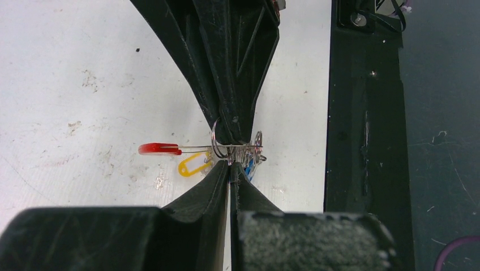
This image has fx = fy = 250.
> If this image were rotated 180 degrees, which side of the yellow tag at (192,166) would the gripper be on, left or right?
left
> Is the yellow tag at (192,166)'s center x pixel coordinate less than the black strip at (362,141)'s?
yes
> Of the right or left border of the picture, which does the black strip at (362,141) sit away from?
left
